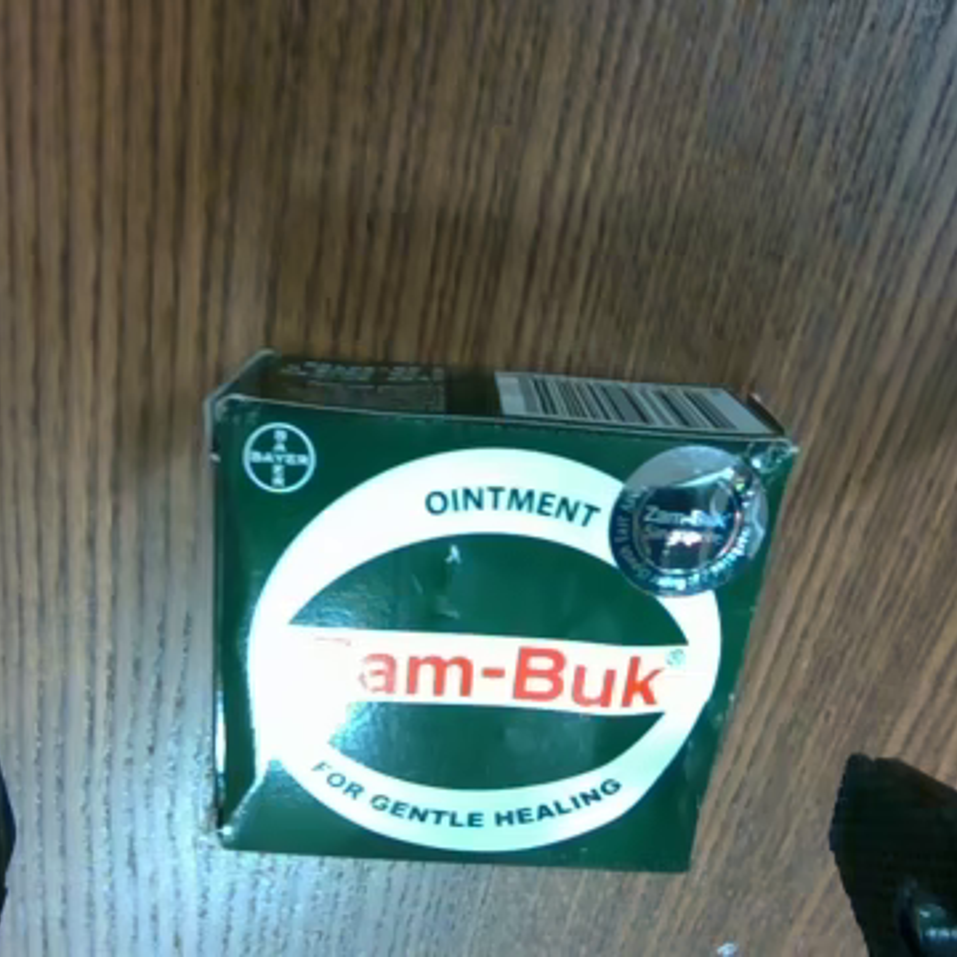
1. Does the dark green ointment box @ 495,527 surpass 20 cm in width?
no
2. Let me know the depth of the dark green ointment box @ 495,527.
About 9.7 cm from the camera.
